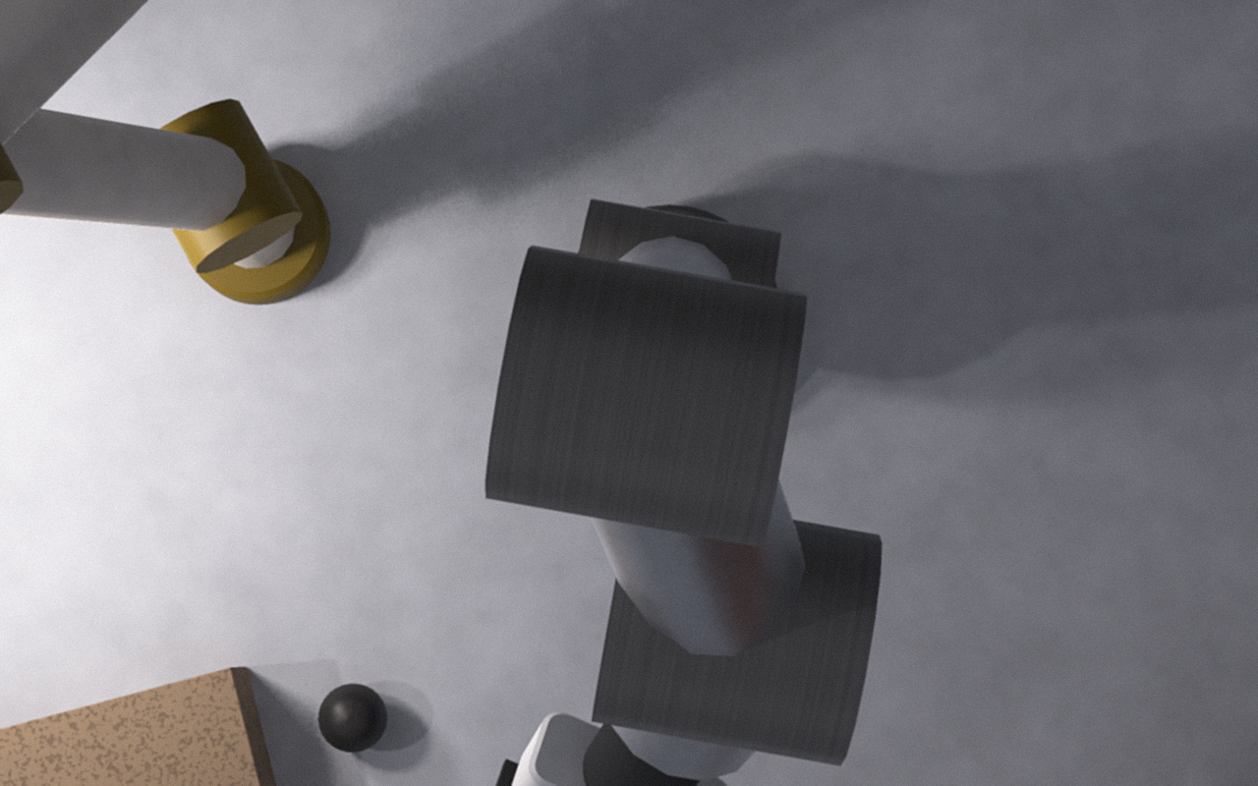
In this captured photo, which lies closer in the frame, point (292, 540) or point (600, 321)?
point (600, 321)

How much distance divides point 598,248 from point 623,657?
17.06 inches

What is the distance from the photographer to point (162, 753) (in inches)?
63.26

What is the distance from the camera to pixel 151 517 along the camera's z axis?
1688 millimetres

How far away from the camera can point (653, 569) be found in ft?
3.704

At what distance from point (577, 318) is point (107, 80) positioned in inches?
29.47

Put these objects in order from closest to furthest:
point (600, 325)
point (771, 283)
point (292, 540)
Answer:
point (600, 325), point (771, 283), point (292, 540)

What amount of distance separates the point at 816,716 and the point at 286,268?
2.016 feet

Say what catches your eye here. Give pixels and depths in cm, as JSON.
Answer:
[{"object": "ball", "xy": [353, 717], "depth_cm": 163.4}]

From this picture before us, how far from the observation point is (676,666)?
1.175 meters

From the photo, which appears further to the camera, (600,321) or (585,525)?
(585,525)

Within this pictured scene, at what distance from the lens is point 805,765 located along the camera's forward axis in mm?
1674

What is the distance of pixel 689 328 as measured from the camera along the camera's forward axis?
3.479 ft

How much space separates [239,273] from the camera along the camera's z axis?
1.668 metres

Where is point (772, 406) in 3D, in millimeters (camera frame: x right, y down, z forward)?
(57, 5, 1051)

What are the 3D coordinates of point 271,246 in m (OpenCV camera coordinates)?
(-0.217, -0.089, 1.623)

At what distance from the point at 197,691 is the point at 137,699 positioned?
0.119ft

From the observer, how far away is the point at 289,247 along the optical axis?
1670mm
